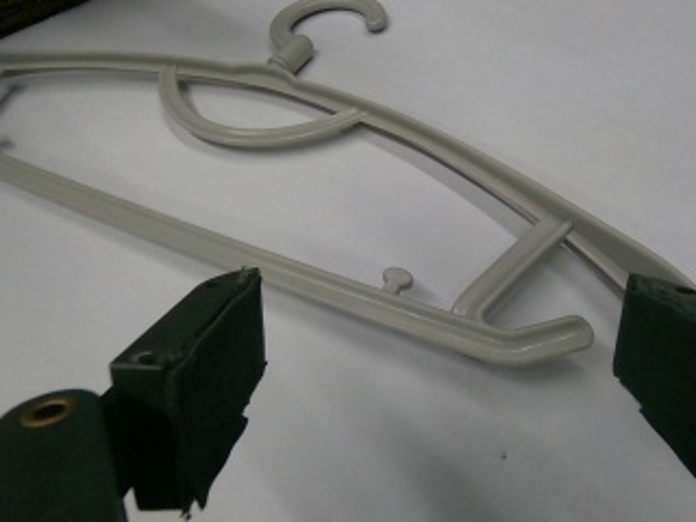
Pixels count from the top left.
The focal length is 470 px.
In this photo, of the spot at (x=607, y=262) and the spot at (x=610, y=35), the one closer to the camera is the spot at (x=607, y=262).
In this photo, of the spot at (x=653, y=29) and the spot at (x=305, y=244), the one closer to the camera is the spot at (x=305, y=244).
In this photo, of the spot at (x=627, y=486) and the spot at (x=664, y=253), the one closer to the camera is the spot at (x=627, y=486).
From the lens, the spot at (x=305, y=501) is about 13.0 cm away.
